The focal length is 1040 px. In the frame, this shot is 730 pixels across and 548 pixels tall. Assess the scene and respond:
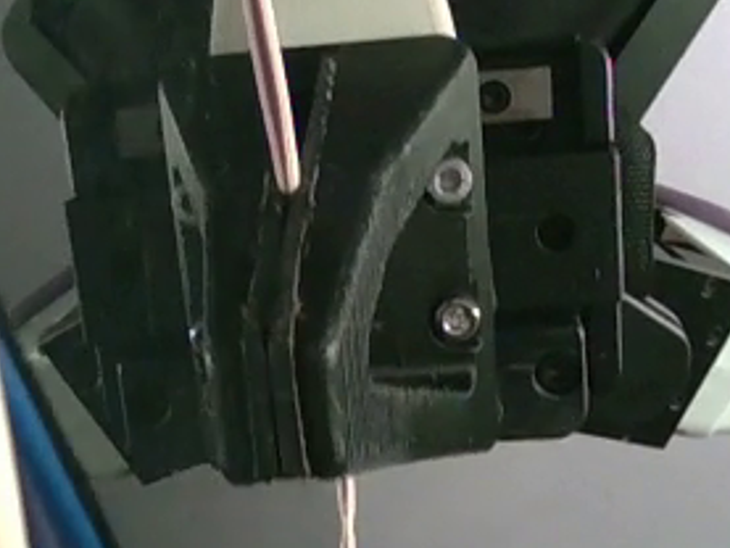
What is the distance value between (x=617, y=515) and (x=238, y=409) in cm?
76.4

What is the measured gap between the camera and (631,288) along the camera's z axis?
265mm

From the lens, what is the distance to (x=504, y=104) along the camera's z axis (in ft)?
0.585

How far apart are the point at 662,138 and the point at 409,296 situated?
637mm

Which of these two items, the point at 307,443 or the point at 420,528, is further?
the point at 420,528

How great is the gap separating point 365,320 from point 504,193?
0.229ft

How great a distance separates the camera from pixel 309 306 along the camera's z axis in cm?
10.4

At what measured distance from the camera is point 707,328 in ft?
0.957

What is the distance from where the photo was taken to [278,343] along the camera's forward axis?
0.100m

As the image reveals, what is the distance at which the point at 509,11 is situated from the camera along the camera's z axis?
23.5 cm

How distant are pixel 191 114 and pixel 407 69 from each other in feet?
0.104

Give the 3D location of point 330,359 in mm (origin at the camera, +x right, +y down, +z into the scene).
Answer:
(-3, 8, 100)

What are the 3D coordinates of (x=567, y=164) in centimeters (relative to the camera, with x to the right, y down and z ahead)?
(3.5, -1.9, 17.8)

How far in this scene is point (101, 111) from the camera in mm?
176

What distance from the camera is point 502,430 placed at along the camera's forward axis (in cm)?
17.4

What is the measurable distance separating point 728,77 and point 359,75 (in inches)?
25.61

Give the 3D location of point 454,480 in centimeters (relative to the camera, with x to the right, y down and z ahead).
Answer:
(7.2, 16.5, 83.0)

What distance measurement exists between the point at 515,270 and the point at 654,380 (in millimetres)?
112

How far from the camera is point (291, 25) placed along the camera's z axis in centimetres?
17.0
